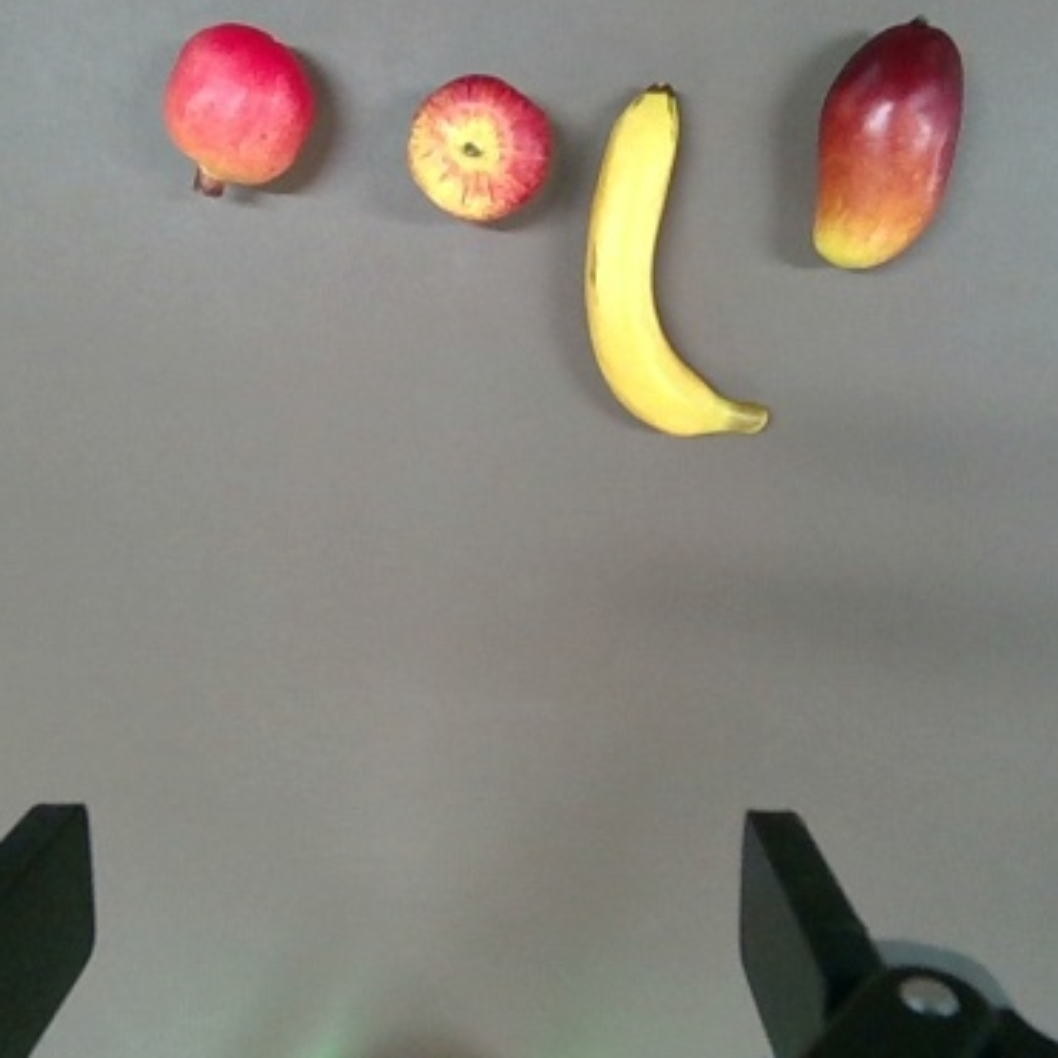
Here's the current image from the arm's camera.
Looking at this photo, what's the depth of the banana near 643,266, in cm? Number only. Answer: 58.1
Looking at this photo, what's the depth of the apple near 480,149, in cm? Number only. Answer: 54.8
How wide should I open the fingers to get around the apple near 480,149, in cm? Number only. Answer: 7.2
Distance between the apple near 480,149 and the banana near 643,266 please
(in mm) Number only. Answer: 106
